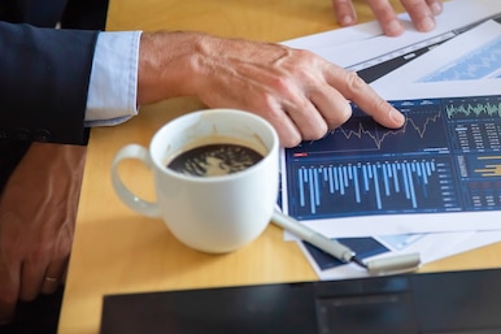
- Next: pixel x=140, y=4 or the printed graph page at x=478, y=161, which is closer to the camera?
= printed graph page at x=478, y=161
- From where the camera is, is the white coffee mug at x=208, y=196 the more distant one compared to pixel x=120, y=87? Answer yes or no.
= No
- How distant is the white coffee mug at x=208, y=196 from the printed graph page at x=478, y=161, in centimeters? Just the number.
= 23.2
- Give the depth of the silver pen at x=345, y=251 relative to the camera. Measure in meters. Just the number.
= 1.033
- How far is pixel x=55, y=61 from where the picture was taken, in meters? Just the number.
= 1.139
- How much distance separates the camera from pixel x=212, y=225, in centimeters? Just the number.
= 101.1
